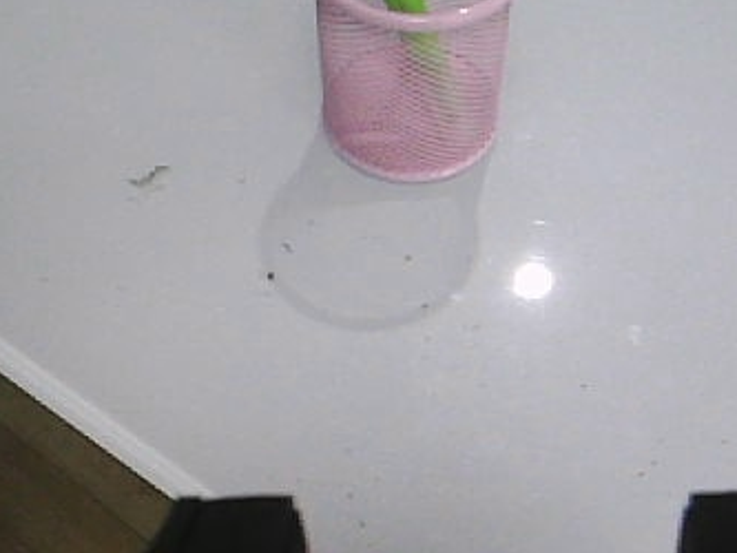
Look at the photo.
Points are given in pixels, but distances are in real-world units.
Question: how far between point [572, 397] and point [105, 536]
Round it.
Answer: Approximately 91 cm.

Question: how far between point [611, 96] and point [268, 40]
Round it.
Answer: Approximately 17 cm.

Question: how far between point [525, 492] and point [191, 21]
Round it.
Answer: Approximately 28 cm.

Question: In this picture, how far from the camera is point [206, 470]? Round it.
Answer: Approximately 41 cm.

